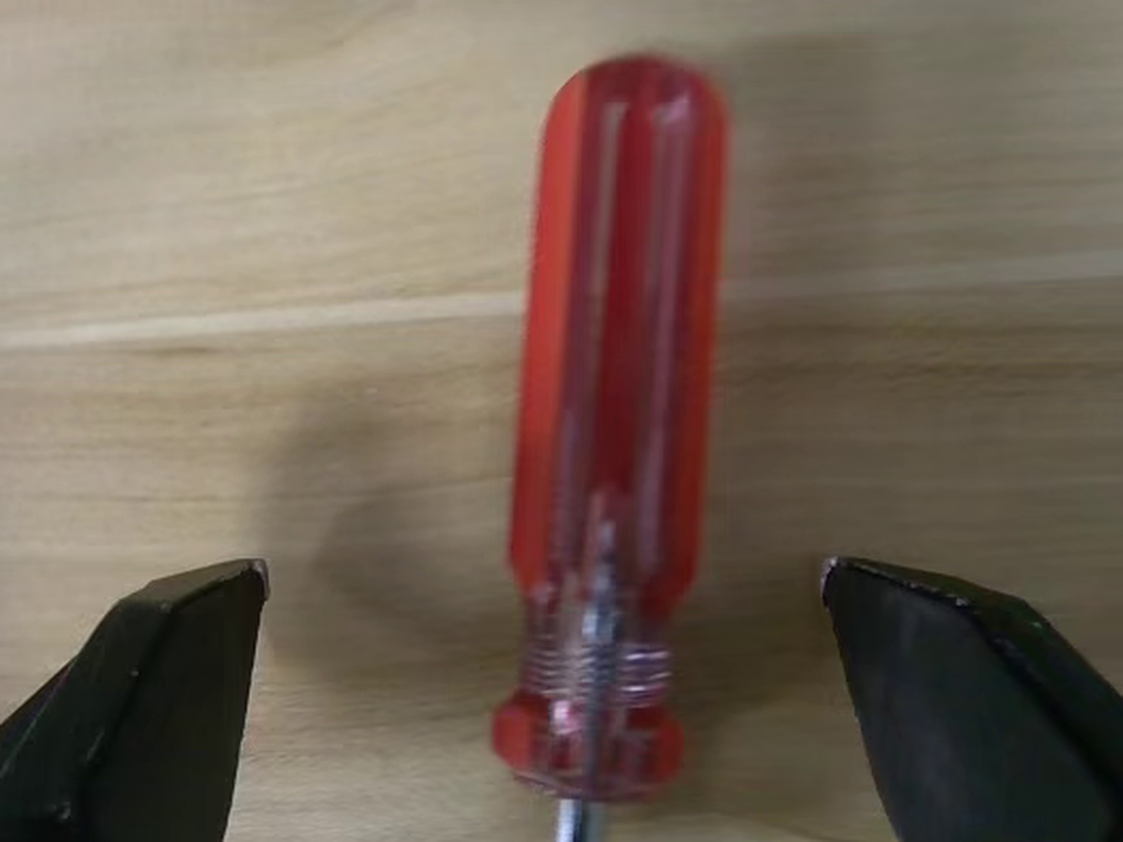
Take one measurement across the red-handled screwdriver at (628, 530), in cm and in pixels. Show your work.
Physical size: about 2.2 cm
Edge pixels: (512, 521), (697, 536)
Size in pixels = sqrt((697 - 512)^2 + (536 - 521)^2) = 186 px
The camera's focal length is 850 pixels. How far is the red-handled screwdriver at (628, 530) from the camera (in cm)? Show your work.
Distance from the camera = focal length * physical size / size in pixels = 850 * 2.2 / 186 = 10.1 cm
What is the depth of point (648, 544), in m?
0.094
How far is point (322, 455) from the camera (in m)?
0.115
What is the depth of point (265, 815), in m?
0.112
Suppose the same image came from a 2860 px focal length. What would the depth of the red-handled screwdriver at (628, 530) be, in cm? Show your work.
Distance from the camera = focal length * physical size / size in pixels = 2860 * 2.2 / 186 = 33.8 cm
